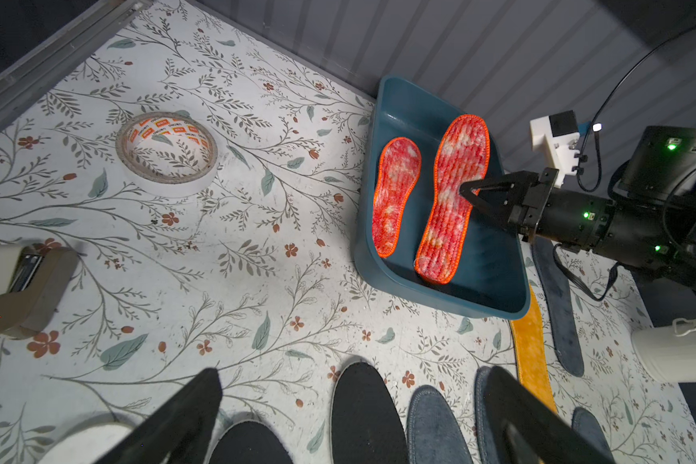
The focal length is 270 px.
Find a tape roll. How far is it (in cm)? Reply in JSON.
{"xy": [166, 147], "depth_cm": 30.6}
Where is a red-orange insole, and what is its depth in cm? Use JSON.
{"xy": [398, 163], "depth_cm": 44.2}
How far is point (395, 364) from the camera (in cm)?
31.2
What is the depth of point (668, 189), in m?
0.239
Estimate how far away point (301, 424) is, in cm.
25.0
